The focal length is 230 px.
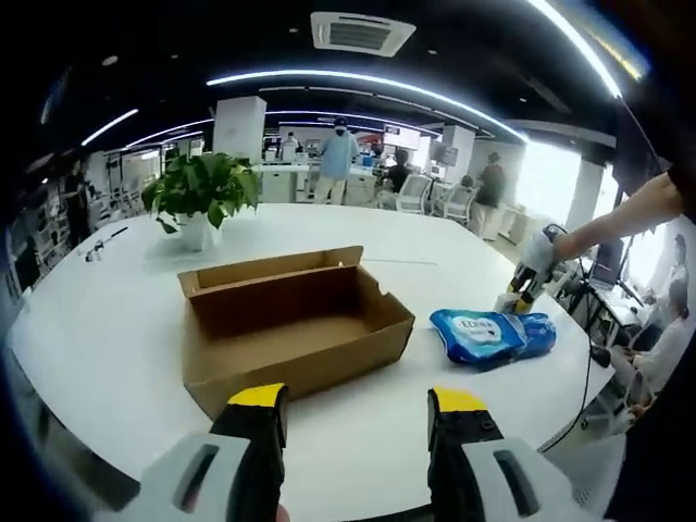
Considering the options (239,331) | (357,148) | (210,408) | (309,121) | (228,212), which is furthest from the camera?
(309,121)

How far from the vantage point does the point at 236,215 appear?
0.86 m

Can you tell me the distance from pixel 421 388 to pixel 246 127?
5738mm

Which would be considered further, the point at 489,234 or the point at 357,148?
the point at 489,234

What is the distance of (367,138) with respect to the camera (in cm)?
528.0

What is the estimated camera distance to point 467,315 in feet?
1.32

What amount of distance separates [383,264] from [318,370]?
41.5 centimetres

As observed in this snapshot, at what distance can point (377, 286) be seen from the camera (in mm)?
362

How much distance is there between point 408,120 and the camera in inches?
197.02

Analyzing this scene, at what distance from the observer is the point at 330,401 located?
0.885ft

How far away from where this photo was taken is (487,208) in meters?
2.99

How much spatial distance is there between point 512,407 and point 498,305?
23.9 centimetres

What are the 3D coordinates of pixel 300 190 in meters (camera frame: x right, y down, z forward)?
(-0.903, -1.435, 3.267)

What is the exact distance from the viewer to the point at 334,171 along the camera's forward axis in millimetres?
2544

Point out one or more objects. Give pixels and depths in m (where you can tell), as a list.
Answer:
- white round table (99,315)
- potted green plant (203,193): 0.456 m
- open brown shoe box (296,330): 0.369 m

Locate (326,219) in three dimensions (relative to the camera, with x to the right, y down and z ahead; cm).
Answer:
(-13.3, -26.5, 91.1)

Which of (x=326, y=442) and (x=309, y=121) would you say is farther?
(x=309, y=121)

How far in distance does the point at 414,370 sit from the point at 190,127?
22.323ft
